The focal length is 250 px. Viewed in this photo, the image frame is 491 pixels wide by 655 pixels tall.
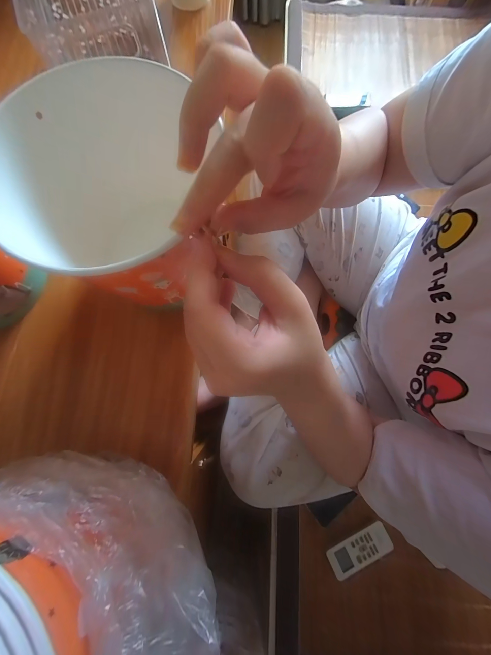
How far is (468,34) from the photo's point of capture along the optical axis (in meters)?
0.812

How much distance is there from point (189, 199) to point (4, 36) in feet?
1.923

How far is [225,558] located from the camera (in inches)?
26.35

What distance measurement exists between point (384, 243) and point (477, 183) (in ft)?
0.737

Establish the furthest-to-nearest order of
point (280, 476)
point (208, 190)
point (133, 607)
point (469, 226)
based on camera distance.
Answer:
point (280, 476) → point (469, 226) → point (133, 607) → point (208, 190)

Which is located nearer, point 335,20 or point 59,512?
point 59,512

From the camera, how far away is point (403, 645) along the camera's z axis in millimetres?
495

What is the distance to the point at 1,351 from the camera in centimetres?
26.6

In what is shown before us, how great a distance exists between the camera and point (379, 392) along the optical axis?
41.0 cm

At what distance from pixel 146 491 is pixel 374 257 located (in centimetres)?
49.5

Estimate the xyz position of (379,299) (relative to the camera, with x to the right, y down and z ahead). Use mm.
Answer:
(222, -46, 416)

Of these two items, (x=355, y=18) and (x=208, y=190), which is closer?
(x=208, y=190)

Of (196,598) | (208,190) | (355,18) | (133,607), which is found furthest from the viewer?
(355,18)

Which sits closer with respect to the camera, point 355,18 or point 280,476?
point 280,476

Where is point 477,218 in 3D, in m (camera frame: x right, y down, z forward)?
(0.215, -0.101, 0.231)

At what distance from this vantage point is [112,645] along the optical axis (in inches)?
5.26

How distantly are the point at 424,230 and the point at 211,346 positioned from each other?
1.038 feet

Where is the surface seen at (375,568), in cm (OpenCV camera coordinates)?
(28.5, 53.0, 54.9)

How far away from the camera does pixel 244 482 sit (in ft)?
1.166

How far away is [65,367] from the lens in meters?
0.265

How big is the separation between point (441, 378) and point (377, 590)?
1.918 feet

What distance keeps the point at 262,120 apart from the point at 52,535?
0.234m

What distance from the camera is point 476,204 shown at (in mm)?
229
